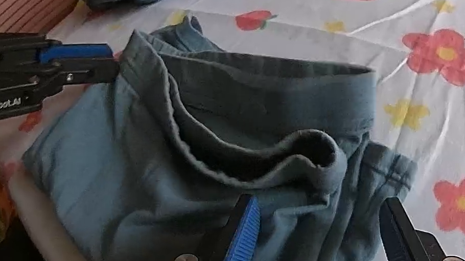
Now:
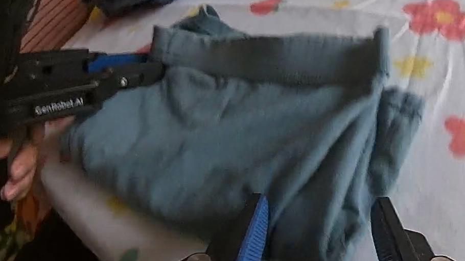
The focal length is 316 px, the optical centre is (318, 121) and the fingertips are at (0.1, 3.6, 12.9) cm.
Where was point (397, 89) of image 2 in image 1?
[386, 149]
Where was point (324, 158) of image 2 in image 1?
[297, 221]
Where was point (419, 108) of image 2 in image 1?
[409, 177]
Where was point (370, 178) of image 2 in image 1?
[343, 256]
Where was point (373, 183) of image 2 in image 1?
out of view
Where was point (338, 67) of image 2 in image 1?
[323, 108]
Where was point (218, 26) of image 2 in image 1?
[199, 40]
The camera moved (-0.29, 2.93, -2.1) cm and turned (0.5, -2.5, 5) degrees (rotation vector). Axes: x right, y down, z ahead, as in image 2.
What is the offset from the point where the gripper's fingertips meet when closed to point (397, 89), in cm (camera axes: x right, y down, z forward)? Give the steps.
Same point in image 1: (386, 149)
Lens distortion: small
Corrected for the turn = (386, 149) rotated by (-0.5, 2.5, -5) degrees = (403, 145)
Disparity in y = 145 − 89 = 56 px
Pixels from centre = 145 − 121 = 24 px
Depth = (focal length × move down − pixels from centre × move ahead) ÷ disparity = (316 × 2.93 − 24 × (-2.1)) ÷ 56 = (925.88 − (-50.4)) ÷ 56 = 976.28 ÷ 56 = 17.4 cm
Right of the camera ≈ 4.5 cm
Down from the camera ≈ -1.8 cm
Offset = (right, down, depth) − fingertips = (4.5, -1.8, 17.4) − (0.1, 3.6, 12.9) = (4.4, -5.4, 4.5) cm
Between the fingers? no
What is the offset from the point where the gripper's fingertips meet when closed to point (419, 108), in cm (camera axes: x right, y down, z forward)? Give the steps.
Same point in image 1: (409, 177)
Lens distortion: small
Corrected for the turn = (409, 177) rotated by (-0.5, 2.5, -5) degrees = (429, 172)
Disparity in y = 172 − 108 = 64 px
Pixels from centre = 172 − 121 = 51 px
Depth = (focal length × move down − pixels from centre × move ahead) ÷ disparity = (316 × 2.93 − 51 × (-2.1)) ÷ 64 = (925.88 − (-107.1)) ÷ 64 = 1032.98 ÷ 64 = 16.1 cm
Right of the camera ≈ 5.4 cm
Down from the camera ≈ -0.7 cm
Offset = (right, down, depth) − fingertips = (5.4, -0.7, 16.1) − (0.1, 3.6, 12.9) = (5.3, -4.3, 3.2) cm
Between the fingers? no
